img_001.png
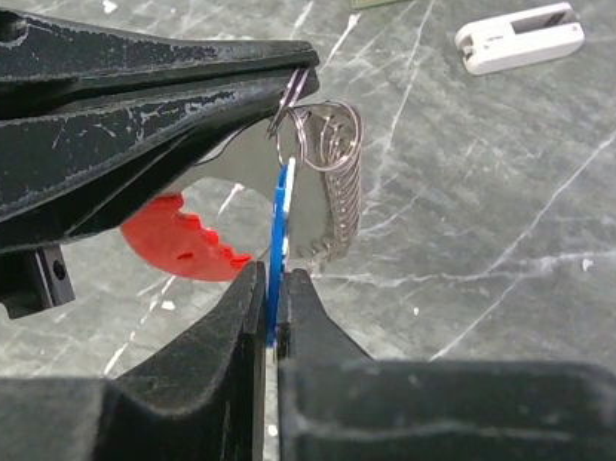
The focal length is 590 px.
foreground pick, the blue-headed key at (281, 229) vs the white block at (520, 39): blue-headed key
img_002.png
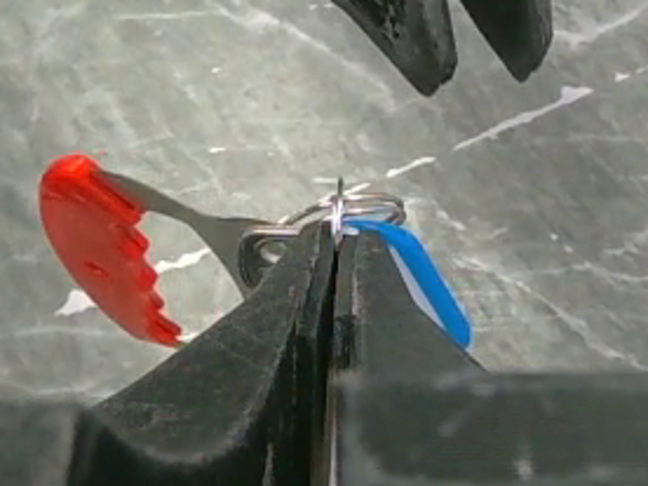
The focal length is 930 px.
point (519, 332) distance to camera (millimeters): 499
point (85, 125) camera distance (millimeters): 488
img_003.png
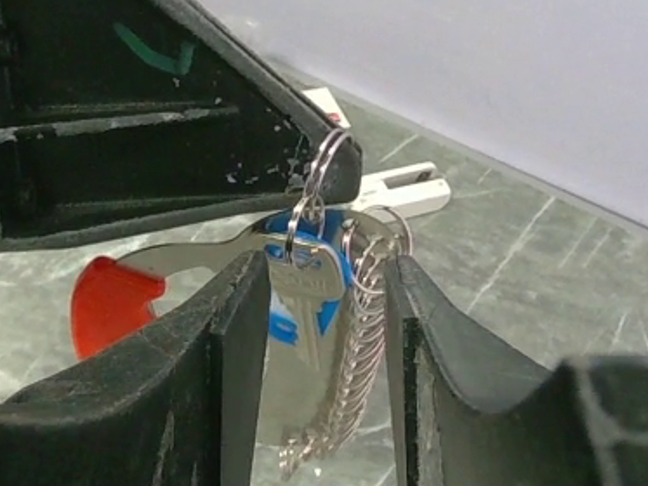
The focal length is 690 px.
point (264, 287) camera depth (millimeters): 158
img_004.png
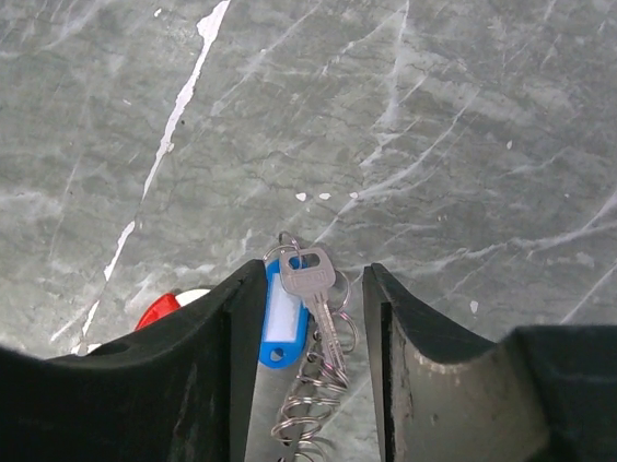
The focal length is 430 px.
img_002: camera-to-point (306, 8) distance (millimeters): 527
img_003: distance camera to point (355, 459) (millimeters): 468
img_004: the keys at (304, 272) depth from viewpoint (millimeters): 190
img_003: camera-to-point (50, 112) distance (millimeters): 133
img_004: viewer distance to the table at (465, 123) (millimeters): 191
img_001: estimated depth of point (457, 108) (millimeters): 479
